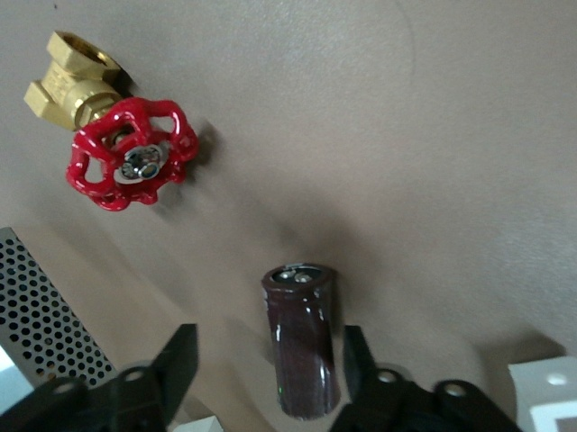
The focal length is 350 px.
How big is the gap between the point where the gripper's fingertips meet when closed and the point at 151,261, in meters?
0.076

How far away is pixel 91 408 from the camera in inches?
4.07

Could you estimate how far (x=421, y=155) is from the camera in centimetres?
14.0

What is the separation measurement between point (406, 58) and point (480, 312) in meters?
0.111

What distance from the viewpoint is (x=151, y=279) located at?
7.18 inches

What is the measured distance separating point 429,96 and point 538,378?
122 mm

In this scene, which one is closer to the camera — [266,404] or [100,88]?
[100,88]

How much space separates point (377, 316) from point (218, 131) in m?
0.111

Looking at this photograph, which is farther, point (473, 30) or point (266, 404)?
point (266, 404)

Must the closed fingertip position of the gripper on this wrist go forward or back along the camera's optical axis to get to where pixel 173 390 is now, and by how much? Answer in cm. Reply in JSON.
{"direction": "back", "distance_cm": 3.8}

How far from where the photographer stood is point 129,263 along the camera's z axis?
18.3 cm

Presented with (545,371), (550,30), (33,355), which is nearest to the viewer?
(550,30)

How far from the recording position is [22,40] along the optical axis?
0.544 ft

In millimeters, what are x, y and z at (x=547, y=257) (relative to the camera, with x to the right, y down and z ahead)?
(103, 15, 139)

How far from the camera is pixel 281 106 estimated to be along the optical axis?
0.148m

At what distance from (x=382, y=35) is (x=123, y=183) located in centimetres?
11.6

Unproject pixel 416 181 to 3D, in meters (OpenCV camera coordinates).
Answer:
(0.052, -0.016, 0.143)

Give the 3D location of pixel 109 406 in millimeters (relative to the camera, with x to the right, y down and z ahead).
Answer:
(-55, 56, 104)

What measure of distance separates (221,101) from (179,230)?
0.065 metres

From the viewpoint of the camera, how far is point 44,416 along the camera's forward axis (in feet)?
0.303

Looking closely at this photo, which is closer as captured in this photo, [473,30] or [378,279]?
[473,30]

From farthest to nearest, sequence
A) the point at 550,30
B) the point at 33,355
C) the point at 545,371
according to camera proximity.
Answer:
the point at 33,355
the point at 545,371
the point at 550,30

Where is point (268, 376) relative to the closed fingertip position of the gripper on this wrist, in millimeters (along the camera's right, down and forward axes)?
(-2, 19, 17)

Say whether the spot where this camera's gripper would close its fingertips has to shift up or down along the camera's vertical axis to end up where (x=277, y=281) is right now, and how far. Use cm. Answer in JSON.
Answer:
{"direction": "up", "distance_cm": 3.6}

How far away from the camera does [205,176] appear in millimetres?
162

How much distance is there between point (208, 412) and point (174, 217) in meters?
0.113

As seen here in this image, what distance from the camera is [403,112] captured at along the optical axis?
138 mm
